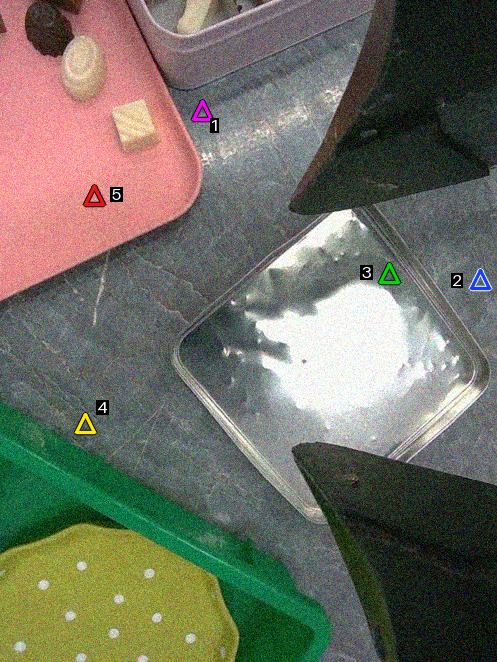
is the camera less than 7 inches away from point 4 No
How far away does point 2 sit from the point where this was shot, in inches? 12.4 inches
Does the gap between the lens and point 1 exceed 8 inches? Yes
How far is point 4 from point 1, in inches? 9.3 inches
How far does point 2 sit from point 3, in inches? 3.0 inches
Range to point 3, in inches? 12.1 inches
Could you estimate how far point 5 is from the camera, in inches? 10.9 inches
